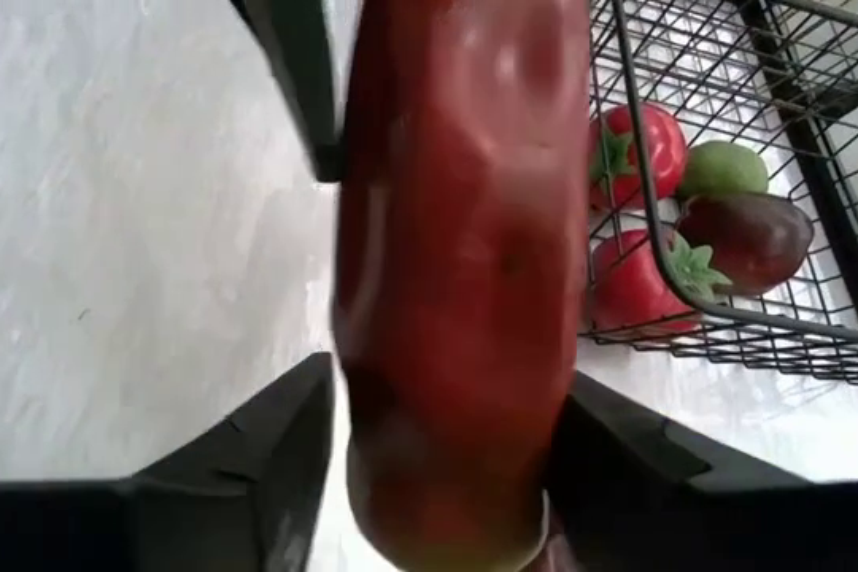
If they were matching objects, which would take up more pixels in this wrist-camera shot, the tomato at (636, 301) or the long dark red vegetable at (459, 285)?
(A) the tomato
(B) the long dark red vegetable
B
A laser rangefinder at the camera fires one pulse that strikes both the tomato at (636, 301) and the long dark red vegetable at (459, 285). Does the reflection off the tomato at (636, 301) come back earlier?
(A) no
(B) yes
A
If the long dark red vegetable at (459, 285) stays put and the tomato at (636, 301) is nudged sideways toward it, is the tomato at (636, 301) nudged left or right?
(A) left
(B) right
A
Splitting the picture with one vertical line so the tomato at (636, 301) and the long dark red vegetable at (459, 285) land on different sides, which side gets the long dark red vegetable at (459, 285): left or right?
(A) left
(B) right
A
